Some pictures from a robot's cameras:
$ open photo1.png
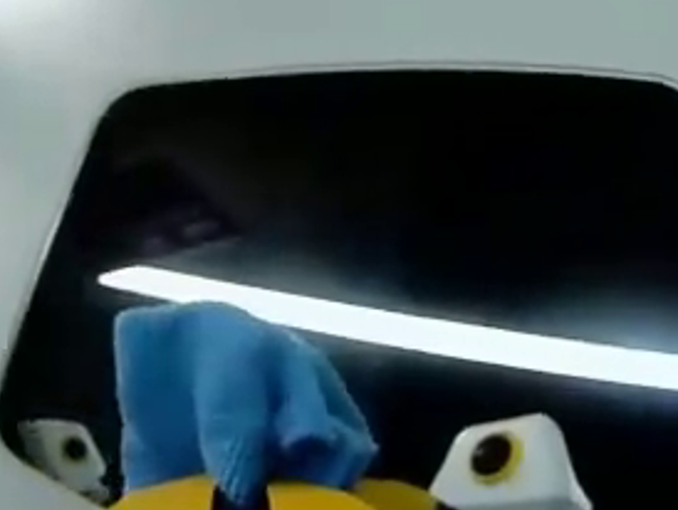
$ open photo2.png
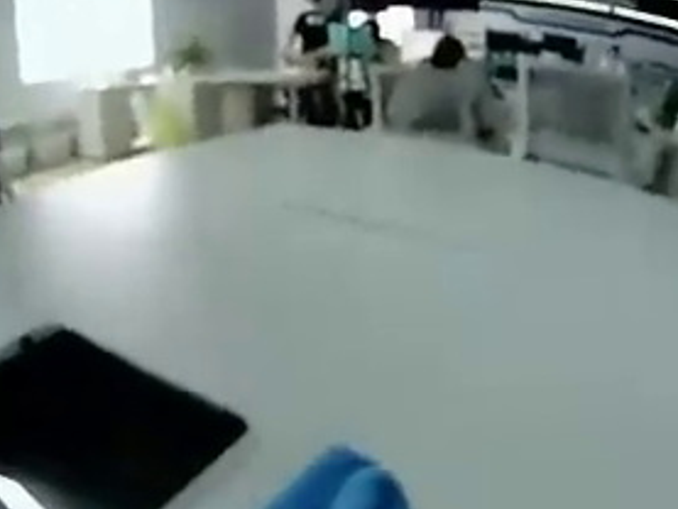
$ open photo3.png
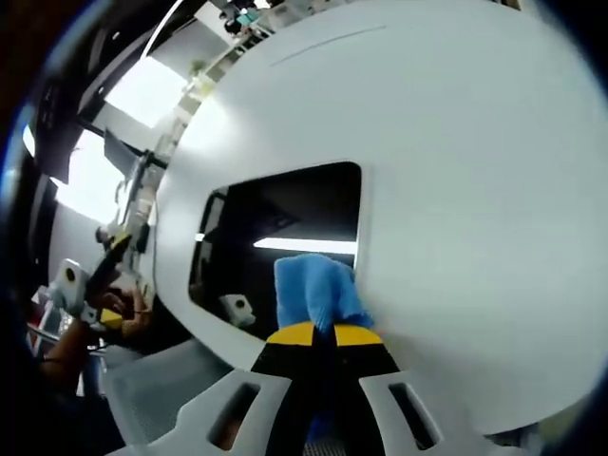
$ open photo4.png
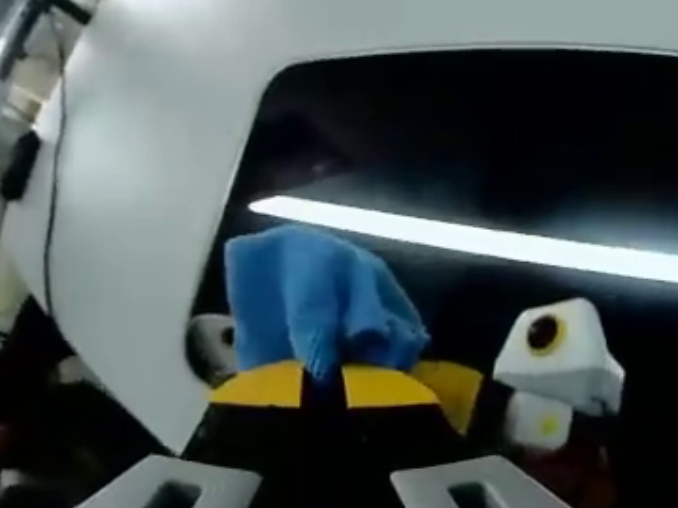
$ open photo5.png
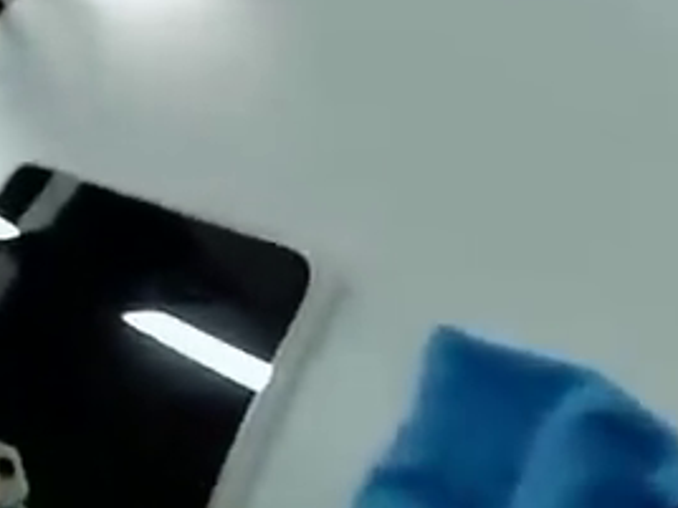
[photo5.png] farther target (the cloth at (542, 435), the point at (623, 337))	The point at (623, 337)
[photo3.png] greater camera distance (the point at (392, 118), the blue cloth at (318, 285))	The point at (392, 118)
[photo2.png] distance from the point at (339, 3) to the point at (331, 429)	4492 mm
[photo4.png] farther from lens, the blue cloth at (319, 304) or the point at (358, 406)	The blue cloth at (319, 304)
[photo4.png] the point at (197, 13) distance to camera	262 mm
